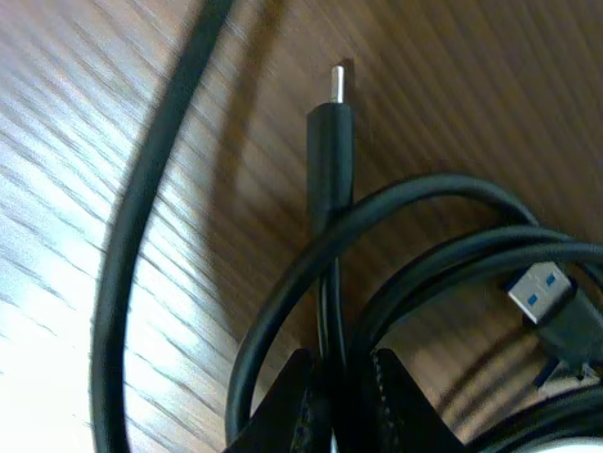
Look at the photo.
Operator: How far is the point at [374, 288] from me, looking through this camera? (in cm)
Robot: roughly 9.4 cm
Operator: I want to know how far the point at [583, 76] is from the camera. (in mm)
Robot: roughly 83 mm
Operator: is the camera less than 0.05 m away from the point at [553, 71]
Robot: no
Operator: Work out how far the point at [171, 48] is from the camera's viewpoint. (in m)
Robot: roughly 0.076 m
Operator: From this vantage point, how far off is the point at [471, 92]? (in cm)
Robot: roughly 8.2 cm
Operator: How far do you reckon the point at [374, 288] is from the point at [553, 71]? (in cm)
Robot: roughly 6.0 cm
